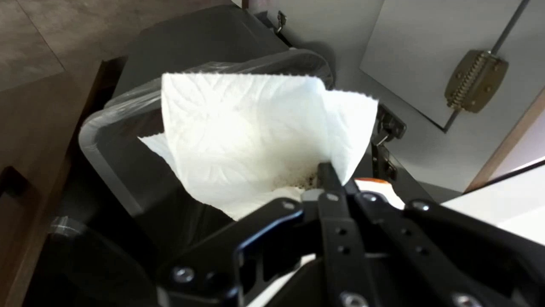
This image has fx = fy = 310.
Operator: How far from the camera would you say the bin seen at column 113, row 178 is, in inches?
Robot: Approximately 19.7 in.
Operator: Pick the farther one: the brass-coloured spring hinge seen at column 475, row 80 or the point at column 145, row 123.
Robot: The point at column 145, row 123 is further away.
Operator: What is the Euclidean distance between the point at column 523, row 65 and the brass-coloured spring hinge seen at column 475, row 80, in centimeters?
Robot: 3.6 cm
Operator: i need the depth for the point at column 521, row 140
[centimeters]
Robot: About 26.4 cm from the camera.
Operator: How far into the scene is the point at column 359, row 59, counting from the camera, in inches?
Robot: Roughly 16.9 in from the viewpoint.
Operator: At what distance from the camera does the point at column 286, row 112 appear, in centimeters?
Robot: 16.4 cm.
